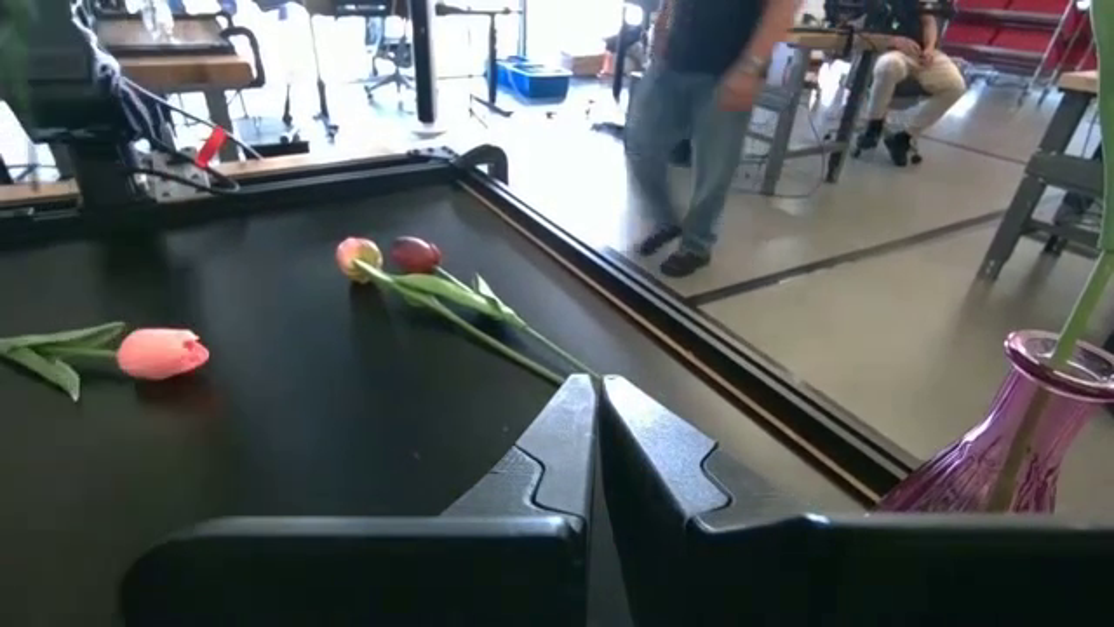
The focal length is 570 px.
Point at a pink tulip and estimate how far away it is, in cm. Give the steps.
Position in the image: (161, 354)
Opposite edges: (162, 330), (162, 378)
Apparent span = 378 - 330 = 48 px
Real span ≈ 3.1 cm
Depth = focal length · real span / apparent span = 570 · 3.1 / 48 = 36.8 cm
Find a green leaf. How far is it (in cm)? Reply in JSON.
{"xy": [53, 368], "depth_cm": 35.8}
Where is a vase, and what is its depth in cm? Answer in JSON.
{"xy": [1046, 403], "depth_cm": 17.9}
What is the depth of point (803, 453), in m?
0.34
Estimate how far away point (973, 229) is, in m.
2.83
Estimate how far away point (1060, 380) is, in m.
0.17
